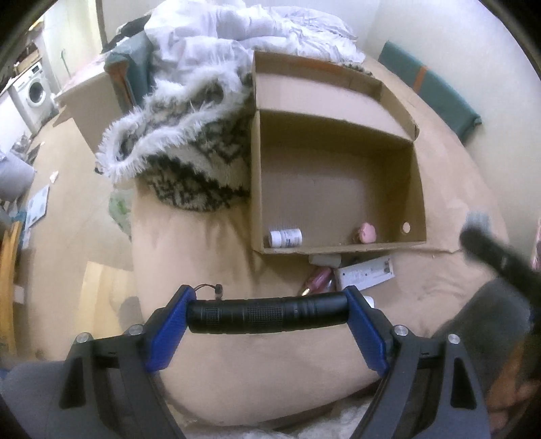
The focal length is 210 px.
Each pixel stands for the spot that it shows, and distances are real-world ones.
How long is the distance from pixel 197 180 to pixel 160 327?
0.861ft

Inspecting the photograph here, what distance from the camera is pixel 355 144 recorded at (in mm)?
320

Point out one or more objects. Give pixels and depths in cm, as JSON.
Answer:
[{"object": "black flashlight", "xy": [267, 313], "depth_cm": 9.6}, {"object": "small white bottle", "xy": [286, 237], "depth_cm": 30.8}, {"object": "white cylinder", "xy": [325, 260], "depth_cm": 31.0}, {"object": "pink tube", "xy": [318, 279], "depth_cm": 29.7}, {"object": "tan cover", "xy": [203, 257], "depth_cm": 29.9}]

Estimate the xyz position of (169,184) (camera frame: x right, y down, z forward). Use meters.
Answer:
(-0.160, -0.073, 0.302)

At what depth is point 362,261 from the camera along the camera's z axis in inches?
13.10

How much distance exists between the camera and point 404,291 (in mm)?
318

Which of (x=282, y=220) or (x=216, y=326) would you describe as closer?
(x=216, y=326)

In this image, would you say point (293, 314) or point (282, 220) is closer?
point (293, 314)

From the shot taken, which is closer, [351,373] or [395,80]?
[351,373]

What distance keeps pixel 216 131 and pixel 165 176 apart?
107mm

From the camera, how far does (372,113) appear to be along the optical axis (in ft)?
0.98

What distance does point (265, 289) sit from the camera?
292 mm

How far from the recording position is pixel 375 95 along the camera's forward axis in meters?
0.35

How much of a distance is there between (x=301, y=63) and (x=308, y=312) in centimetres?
42.5

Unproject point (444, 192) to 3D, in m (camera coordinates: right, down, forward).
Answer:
(0.532, -0.114, 0.461)

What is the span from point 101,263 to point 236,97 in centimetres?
85.5

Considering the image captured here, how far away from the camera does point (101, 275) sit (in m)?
0.54

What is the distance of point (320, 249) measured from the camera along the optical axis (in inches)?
9.72
